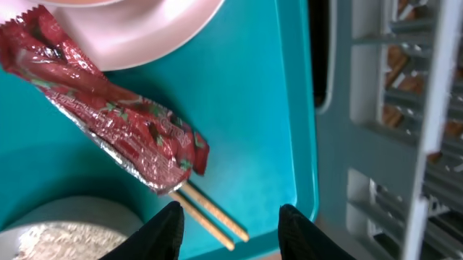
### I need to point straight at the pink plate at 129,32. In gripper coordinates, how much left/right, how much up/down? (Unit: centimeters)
6.3 cm left, 6.4 cm up.

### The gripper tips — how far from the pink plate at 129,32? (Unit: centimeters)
12.3 cm.

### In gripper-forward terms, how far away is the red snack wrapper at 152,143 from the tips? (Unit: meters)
0.059 m.

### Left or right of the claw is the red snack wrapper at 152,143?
Left.

